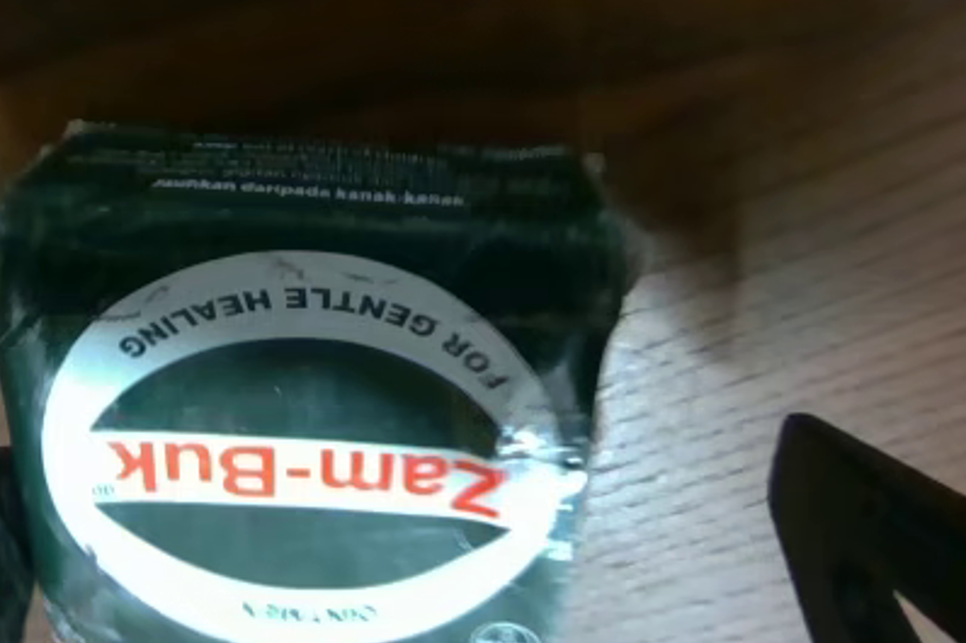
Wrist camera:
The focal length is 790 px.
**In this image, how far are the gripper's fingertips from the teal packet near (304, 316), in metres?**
0.032

